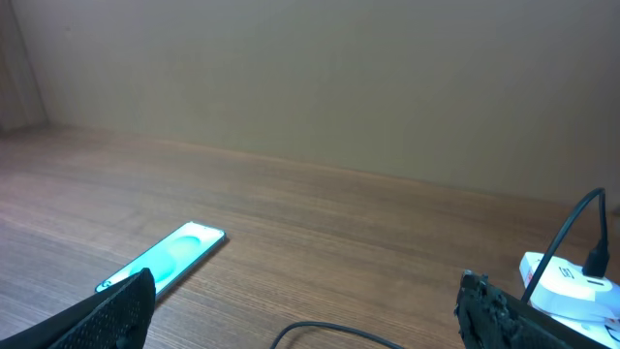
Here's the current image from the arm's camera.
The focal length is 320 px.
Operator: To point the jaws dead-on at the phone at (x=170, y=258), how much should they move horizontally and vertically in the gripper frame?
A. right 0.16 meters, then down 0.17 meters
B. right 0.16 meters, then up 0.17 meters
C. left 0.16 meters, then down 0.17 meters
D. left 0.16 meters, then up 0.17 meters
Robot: C
